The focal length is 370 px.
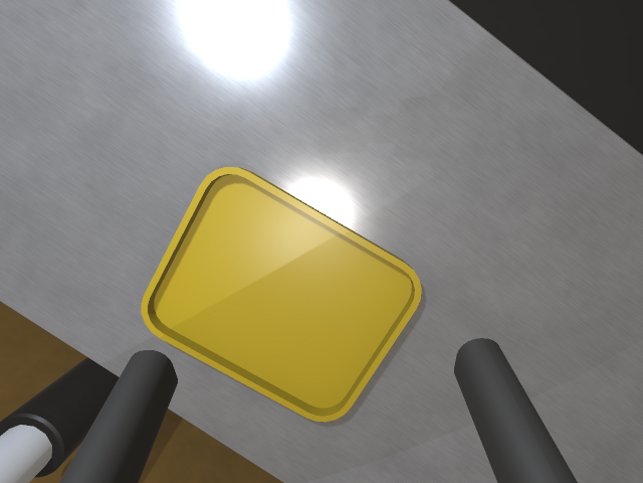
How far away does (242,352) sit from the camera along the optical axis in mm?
438

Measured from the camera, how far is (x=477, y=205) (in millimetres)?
402

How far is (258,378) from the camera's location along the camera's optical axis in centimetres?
43.9

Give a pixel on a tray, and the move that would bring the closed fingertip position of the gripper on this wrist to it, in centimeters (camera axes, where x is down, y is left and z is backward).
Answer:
[278, 295], offset (2.3, 4.7, -30.6)

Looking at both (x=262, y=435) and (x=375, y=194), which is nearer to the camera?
(x=375, y=194)

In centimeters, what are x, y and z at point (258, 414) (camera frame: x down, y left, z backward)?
(21.4, 7.8, -45.5)

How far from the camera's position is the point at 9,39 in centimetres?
38.6

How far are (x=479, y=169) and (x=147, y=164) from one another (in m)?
0.36

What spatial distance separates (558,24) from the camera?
1.21 metres

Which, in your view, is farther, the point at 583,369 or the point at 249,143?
the point at 583,369

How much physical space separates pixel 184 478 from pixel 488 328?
26.59 inches

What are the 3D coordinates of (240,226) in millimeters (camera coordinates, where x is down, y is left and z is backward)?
(-16, 91, -411)

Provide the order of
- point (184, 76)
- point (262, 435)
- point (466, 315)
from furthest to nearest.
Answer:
point (262, 435), point (466, 315), point (184, 76)

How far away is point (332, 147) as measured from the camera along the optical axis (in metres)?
0.40

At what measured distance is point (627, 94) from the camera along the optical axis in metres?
1.24

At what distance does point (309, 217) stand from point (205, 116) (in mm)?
156

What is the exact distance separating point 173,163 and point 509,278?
397 millimetres

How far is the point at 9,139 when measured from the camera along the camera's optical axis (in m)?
0.41
